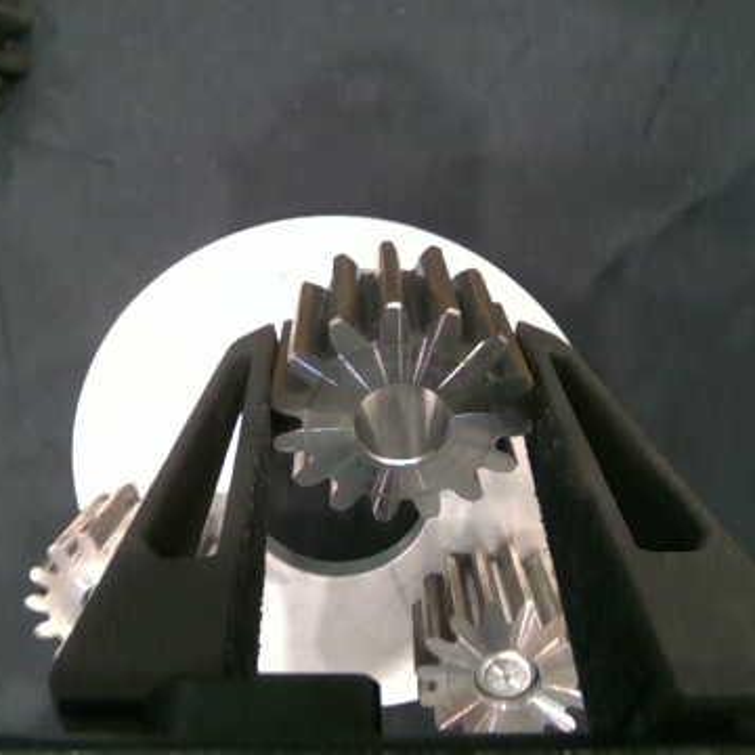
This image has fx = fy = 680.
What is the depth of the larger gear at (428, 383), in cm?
10.5
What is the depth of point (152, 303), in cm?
16.9
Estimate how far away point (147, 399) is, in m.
0.176
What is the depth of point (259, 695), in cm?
6.0
